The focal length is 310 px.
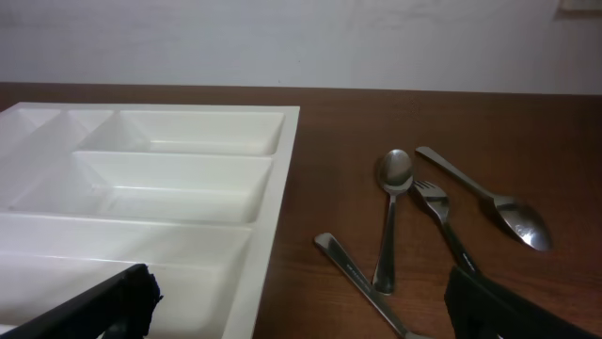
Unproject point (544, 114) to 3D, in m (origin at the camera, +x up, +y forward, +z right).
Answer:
(0.090, 0.506, 0.412)

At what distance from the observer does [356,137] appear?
1.576ft

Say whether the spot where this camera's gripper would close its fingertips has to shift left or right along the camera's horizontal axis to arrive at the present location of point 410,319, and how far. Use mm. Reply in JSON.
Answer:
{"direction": "right", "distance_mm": 94}

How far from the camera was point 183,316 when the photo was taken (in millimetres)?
266

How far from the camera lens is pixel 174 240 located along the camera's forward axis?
0.961ft

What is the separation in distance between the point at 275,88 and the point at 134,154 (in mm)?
348

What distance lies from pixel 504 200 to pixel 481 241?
66mm

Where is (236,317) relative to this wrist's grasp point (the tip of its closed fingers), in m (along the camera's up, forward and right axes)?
(-0.065, 0.107, -0.041)

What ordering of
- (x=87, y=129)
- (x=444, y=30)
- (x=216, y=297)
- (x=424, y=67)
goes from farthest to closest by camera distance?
(x=424, y=67) → (x=444, y=30) → (x=87, y=129) → (x=216, y=297)

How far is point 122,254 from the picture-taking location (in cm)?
30.7

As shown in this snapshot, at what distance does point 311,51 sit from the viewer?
1.897 feet

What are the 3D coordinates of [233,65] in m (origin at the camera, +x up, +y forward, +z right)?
(0.209, 0.618, -0.131)

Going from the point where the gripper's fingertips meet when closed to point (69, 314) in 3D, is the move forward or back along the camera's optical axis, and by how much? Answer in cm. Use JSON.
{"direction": "back", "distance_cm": 3.2}

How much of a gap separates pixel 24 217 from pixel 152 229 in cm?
12.4

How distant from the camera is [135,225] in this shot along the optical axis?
28.5 centimetres

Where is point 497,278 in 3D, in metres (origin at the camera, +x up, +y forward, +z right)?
(-0.101, 0.277, 0.182)

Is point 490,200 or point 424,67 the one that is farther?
point 424,67

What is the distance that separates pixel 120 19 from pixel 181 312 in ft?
1.942

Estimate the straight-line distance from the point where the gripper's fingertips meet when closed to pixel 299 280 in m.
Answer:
0.204

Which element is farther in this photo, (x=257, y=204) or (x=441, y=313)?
(x=257, y=204)

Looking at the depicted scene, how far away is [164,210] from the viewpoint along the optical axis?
0.374m

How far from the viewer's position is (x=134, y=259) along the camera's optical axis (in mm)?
310

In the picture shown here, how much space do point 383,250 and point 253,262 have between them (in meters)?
0.139

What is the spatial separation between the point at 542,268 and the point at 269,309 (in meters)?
0.255

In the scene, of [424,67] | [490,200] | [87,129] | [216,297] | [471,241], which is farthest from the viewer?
[424,67]

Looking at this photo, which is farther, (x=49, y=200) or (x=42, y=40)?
(x=42, y=40)

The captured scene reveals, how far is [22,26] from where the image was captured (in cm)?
64.4
